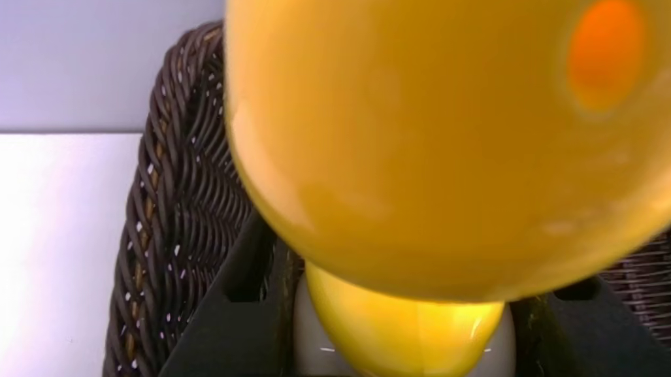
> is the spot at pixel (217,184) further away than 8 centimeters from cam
Yes
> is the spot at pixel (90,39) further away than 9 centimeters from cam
Yes
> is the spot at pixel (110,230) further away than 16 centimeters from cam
Yes
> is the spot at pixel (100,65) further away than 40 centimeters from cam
No
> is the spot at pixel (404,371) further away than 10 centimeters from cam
No
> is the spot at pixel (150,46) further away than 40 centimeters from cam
No
